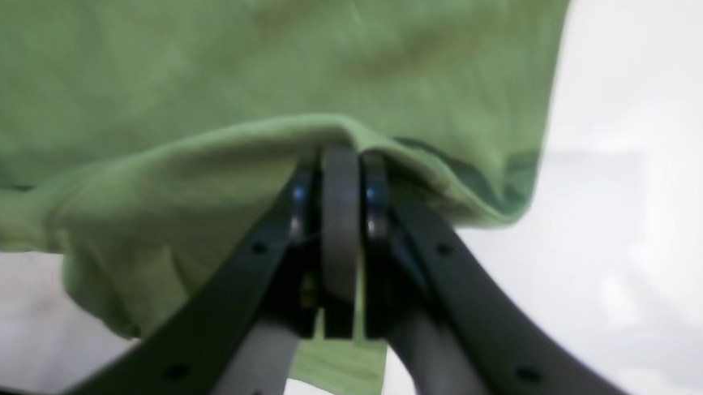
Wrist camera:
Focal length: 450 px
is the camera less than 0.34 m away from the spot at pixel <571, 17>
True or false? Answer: True
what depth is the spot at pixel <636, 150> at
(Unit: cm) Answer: 17.2 cm
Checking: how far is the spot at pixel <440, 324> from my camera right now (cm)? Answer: 7.0 cm
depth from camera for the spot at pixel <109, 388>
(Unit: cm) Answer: 5.4 cm
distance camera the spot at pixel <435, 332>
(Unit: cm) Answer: 7.1 cm
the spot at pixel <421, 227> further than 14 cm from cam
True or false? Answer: False
